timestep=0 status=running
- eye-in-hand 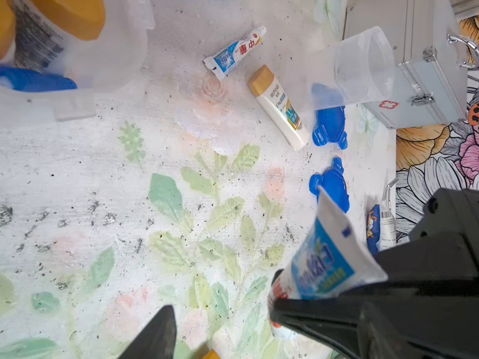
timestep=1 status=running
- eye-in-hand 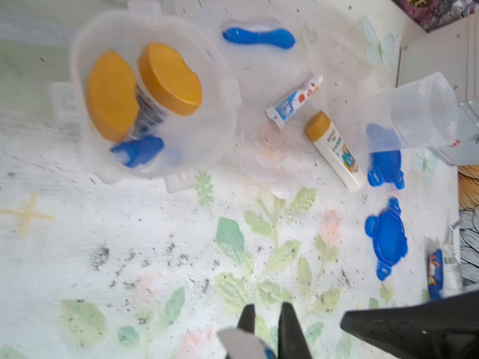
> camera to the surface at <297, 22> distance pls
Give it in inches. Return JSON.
{"estimate_in": 15.0}
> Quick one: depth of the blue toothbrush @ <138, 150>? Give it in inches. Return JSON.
{"estimate_in": 6.8}
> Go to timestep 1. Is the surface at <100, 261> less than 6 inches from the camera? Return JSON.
{"estimate": false}
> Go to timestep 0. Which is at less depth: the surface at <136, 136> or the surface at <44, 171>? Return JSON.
{"estimate": "surface at <44, 171>"}
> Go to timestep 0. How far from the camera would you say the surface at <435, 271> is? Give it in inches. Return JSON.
{"estimate_in": 4.2}
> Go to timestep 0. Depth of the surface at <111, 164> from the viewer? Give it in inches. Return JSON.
{"estimate_in": 10.4}
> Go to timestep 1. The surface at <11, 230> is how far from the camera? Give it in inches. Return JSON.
{"estimate_in": 8.9}
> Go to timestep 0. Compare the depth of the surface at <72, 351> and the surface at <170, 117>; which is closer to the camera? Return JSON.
{"estimate": "surface at <72, 351>"}
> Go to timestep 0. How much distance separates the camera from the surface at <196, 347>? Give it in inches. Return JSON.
{"estimate_in": 12.7}
